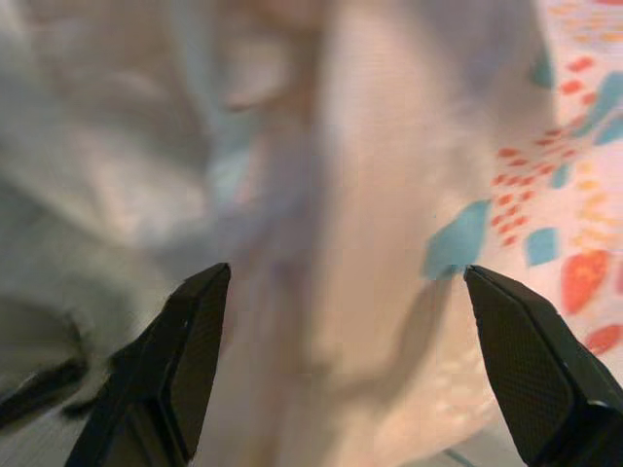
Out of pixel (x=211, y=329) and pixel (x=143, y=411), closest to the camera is pixel (x=143, y=411).
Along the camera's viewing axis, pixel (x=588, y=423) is 7 cm out.
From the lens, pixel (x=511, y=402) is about 9 cm away.
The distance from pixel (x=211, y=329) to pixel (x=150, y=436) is 3 cm.
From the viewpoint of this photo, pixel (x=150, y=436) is 7 cm away.
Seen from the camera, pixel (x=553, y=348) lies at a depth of 7 cm.
